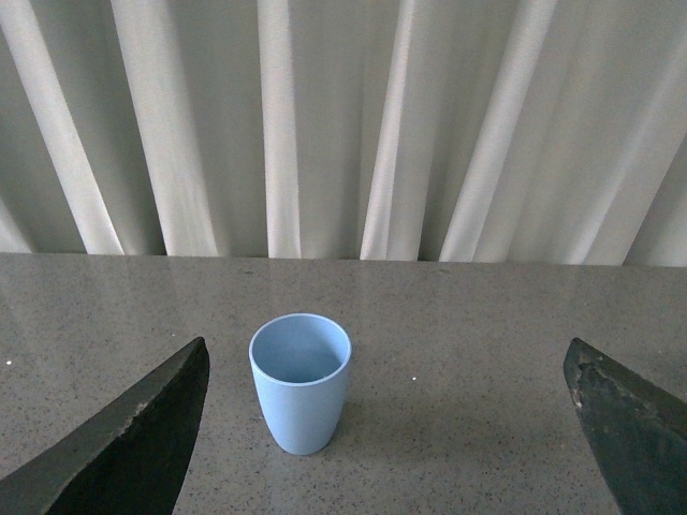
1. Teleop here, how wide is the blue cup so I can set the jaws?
0.069 meters
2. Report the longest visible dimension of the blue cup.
0.118 meters
